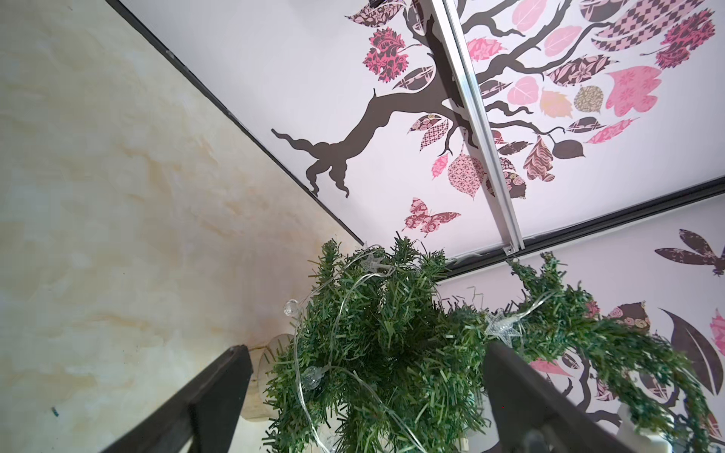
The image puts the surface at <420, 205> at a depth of 30.4 inches.
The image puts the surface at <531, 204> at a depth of 30.2 inches.
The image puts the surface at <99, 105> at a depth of 12.1 inches.
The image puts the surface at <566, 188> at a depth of 28.3 inches.
